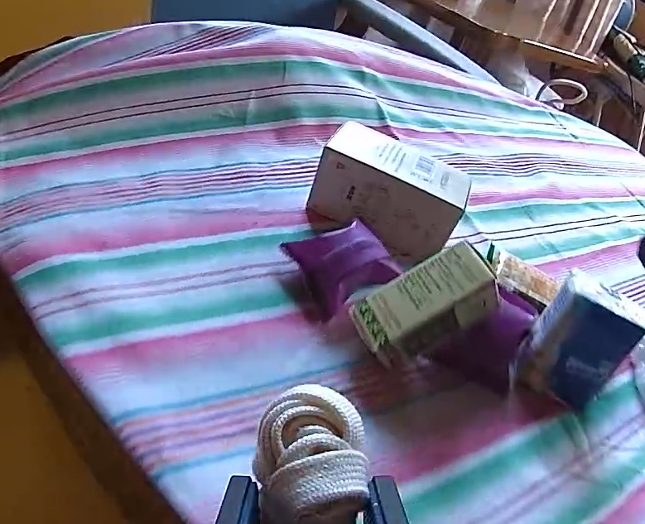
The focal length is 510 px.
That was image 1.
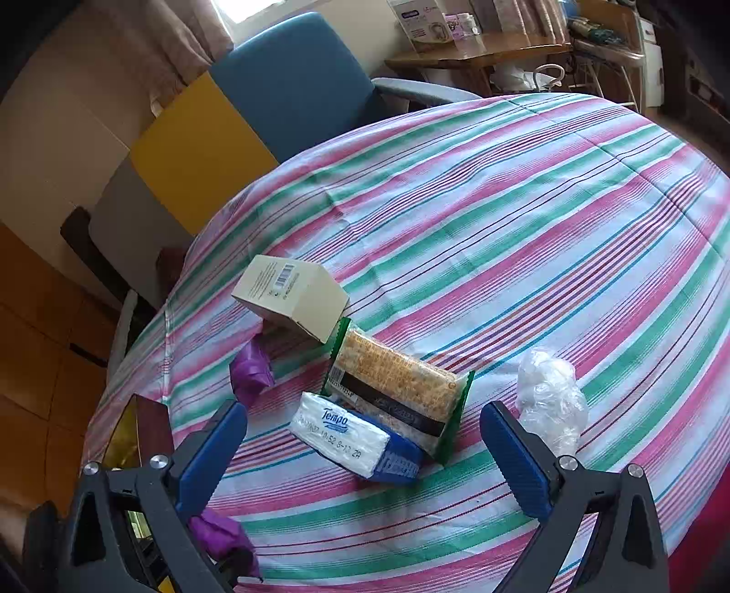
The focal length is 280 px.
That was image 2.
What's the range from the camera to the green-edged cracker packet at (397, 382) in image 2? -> 7 in
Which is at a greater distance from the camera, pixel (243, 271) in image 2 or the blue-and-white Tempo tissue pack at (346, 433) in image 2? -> Pixel (243, 271) in image 2
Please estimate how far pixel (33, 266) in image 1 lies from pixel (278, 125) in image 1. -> 9 in
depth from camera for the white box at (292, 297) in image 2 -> 8 in
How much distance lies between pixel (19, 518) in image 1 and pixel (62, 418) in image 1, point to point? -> 2 in
